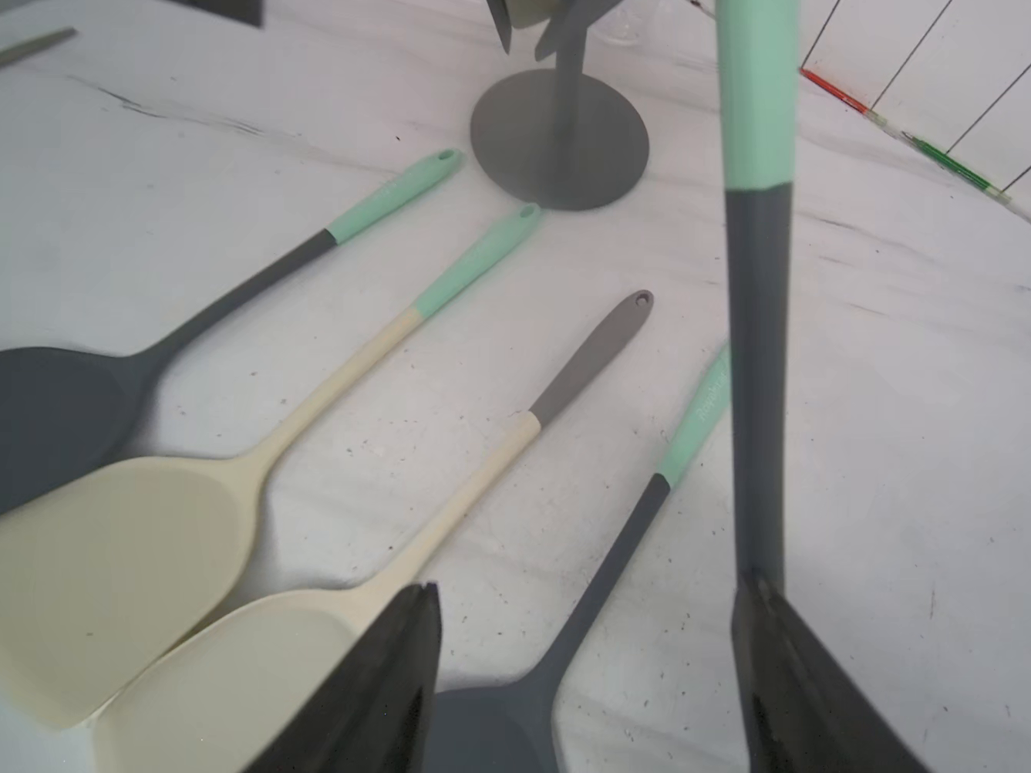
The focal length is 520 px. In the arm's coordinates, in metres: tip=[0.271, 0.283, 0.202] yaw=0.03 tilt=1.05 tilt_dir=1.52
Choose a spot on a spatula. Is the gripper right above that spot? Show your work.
Spatula: pixel (82, 582)
Going straight down, the gripper lands at: (529, 650)
Error right in the picture ≈ -0.193 m
Error up in the picture ≈ 0.019 m
Picture right, in the arm's axes = (cos(yaw), sin(yaw)) = (cos(0.03), sin(0.03)) = (1.000, 0.030)
Picture up, in the arm's axes = (-sin(yaw), cos(yaw)) = (-0.030, 1.000)
Move = error right · picture right + error up · picture up = -0.193 · (1.000, 0.030) + 0.019 · (-0.030, 1.000) = (-0.194, 0.013) m
New position = tip + move = (0.271, 0.283) + (-0.194, 0.013) = (0.077, 0.296) m
Length of the move = √((-0.194)² + 0.013²) = 0.194 m
Lined up (within 0.02 m)? 0.194 ≥ 0.02, so no
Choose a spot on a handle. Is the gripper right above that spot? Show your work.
Handle: pixel (426, 171)
Going straight down, the gripper lands at: (529, 650)
Error right in the picture ≈ -0.092 m
Error up in the picture ≈ 0.268 m
Picture right, in the arm's axes = (cos(yaw), sin(yaw)) = (cos(0.03), sin(0.03)) = (1.000, 0.030)
Picture up, in the arm's axes = (-sin(yaw), cos(yaw)) = (-0.030, 1.000)
Move = error right · picture right + error up · picture up = -0.092 · (1.000, 0.030) + 0.268 · (-0.030, 1.000) = (-0.100, 0.265) m
New position = tip + move = (0.271, 0.283) + (-0.100, 0.265) = (0.171, 0.548) m
Length of the move = √((-0.100)² + 0.265²) = 0.283 m
Lined up (within 0.02 m)? 0.283 ≥ 0.02, so no
